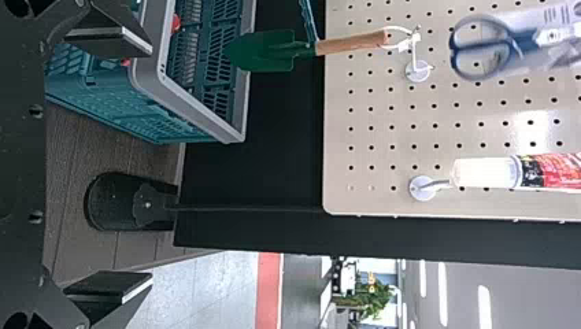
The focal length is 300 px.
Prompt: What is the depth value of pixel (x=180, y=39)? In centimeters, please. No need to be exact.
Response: About 50 centimeters

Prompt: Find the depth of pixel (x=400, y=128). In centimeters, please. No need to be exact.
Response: About 42 centimeters

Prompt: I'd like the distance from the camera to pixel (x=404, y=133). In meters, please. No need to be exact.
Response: About 0.42 meters

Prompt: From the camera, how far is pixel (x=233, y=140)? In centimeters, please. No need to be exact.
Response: About 43 centimeters

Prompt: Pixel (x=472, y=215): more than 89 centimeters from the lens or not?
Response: No

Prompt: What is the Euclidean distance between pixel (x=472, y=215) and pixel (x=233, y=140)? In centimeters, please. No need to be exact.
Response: About 34 centimeters

